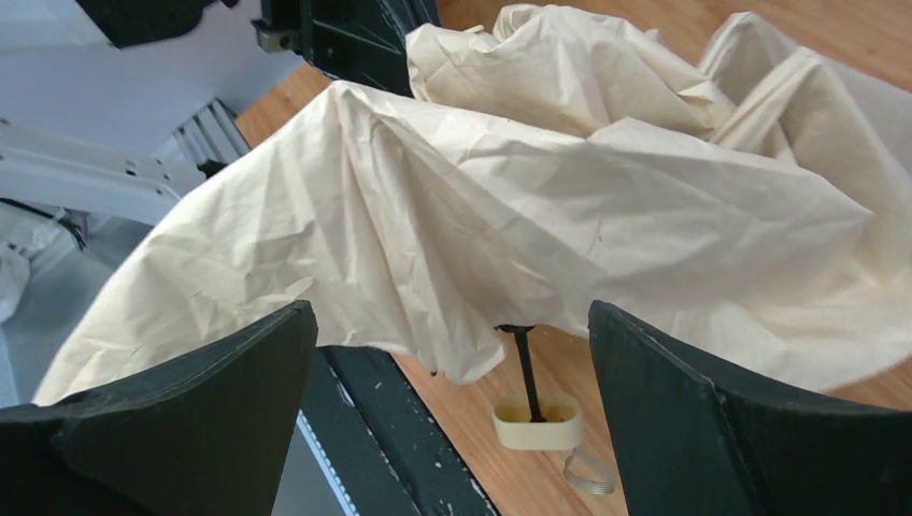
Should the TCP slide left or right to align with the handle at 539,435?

Right!

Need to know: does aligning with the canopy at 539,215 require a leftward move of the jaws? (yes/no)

No

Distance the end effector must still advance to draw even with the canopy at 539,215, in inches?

Roughly 1.3 inches ahead of the tips.

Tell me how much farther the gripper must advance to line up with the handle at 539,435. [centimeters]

Around 1.2 centimeters to go.

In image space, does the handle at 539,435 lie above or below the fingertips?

In the image, the handle at 539,435 is below the fingertips.

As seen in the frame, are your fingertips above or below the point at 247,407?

The fingertips appear above the point at 247,407 in the frame.

